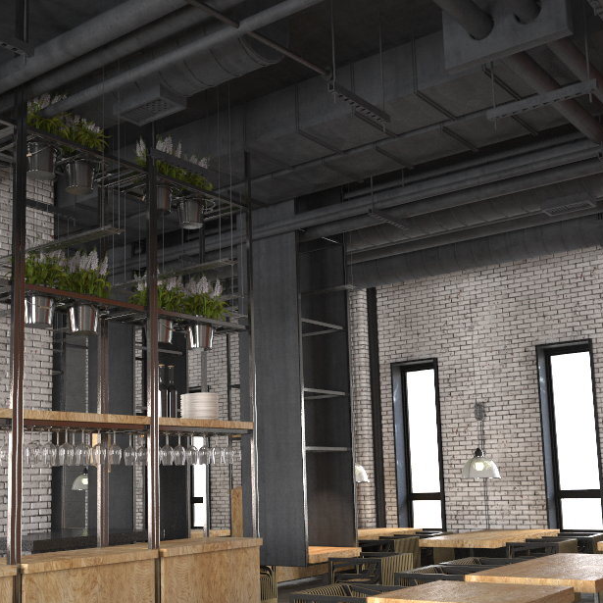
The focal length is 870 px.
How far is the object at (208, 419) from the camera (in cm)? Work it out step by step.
Endpoints: (187, 419), (221, 419)
Actual size ≈ 29.3 cm
Size in pixels = 221 - 187 = 34 px
Depth = focal length · actual size / size in pixels = 870 · 29.3 / 34 = 749.7 cm
